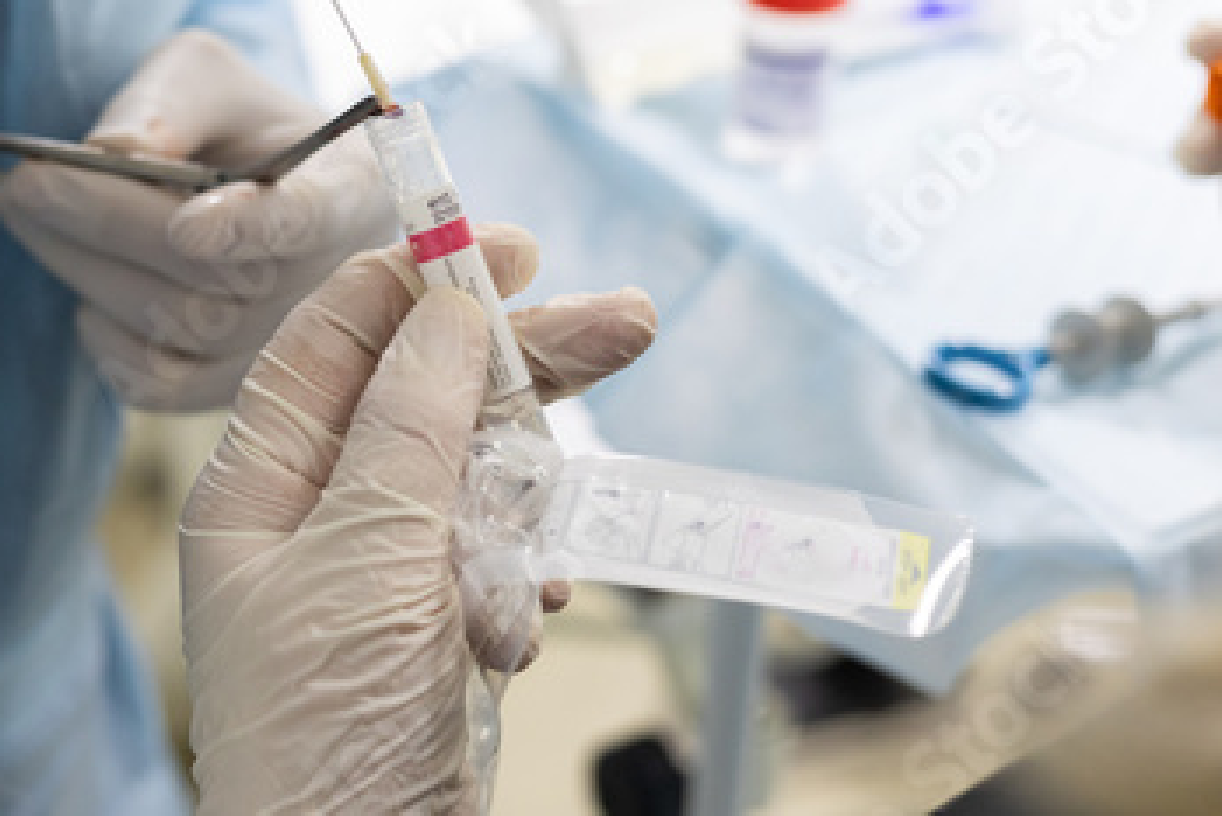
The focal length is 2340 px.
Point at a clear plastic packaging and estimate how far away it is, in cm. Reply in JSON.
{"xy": [754, 541], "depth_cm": 55.6}
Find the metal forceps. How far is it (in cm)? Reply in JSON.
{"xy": [96, 159], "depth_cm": 63.1}
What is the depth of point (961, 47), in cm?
81.6
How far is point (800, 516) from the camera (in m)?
0.56
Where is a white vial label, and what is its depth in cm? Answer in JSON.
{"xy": [463, 274], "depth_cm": 55.6}
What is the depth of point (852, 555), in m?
0.55
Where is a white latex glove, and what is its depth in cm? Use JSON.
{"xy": [204, 243], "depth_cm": 62.1}
